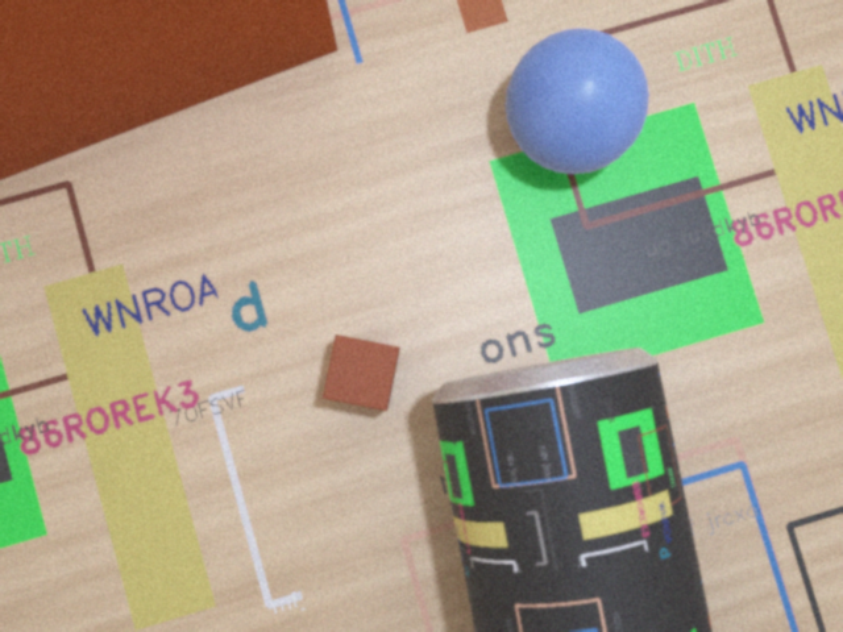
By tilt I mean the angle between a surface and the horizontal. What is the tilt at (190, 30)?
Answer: 90°
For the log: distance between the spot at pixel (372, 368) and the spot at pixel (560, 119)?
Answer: 9 cm
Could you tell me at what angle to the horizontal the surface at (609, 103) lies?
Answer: 23°
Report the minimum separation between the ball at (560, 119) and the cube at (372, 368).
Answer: 7 cm
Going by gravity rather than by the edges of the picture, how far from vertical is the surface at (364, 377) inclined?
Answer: 90°
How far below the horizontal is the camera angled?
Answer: 86°
